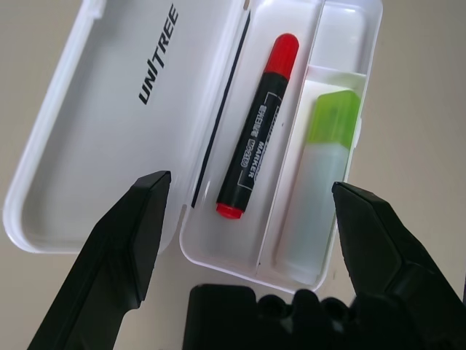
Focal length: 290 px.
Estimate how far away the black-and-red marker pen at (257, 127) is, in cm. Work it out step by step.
Actual size ≈ 12.5 cm
Edge pixels: (226, 217), (291, 34)
Size in the image = sqrt((291 - 226)^2 + (217 - 34)^2) = 194 px
Distance = focal length * actual size / size in the image = 290 * 12.5 / 194 = 18.7 cm
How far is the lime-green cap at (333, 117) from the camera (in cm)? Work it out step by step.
Actual size ≈ 2.6 cm
Edge pixels: (313, 113), (355, 122)
Size in the image = sqrt((355 - 313)^2 + (122 - 113)^2) = 43 px
Distance = focal length * actual size / size in the image = 290 * 2.6 / 43 = 17.5 cm
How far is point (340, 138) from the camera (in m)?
0.163
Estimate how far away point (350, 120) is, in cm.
16.4
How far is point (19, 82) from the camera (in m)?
0.220
